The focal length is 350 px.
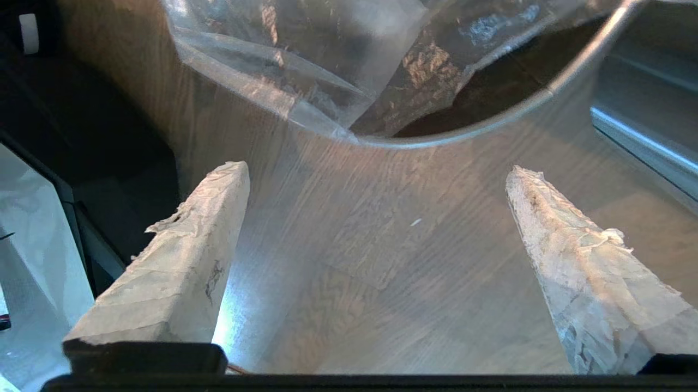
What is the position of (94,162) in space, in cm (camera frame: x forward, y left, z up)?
(38.3, 28.1, 3.9)

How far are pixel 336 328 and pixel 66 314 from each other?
480 mm

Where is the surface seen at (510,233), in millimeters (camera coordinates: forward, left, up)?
(555, -255, -58)

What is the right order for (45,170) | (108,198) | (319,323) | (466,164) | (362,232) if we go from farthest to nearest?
1. (319,323)
2. (362,232)
3. (466,164)
4. (108,198)
5. (45,170)

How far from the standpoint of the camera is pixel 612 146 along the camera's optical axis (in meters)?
0.461

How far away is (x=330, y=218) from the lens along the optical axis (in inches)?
23.77

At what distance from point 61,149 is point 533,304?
0.723m

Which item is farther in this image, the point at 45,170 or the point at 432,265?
the point at 432,265

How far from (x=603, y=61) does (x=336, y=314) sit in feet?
2.034

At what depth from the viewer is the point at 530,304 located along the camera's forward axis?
0.630 m

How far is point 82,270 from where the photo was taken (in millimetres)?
416

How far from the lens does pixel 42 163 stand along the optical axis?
33.3cm

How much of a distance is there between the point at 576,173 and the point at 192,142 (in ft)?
1.906

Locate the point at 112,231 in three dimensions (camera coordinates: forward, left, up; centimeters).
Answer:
(42.7, 29.1, -4.2)

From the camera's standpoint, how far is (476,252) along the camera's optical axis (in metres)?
0.587

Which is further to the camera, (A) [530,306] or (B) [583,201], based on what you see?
(A) [530,306]

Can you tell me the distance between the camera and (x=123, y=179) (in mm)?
422

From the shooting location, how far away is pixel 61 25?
501mm

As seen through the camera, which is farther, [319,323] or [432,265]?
[319,323]

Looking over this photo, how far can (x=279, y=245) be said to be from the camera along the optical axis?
0.662m

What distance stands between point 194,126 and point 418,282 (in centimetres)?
46.9

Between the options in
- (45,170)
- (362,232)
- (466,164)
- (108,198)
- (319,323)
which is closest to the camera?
(45,170)

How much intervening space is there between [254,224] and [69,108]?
0.328 m
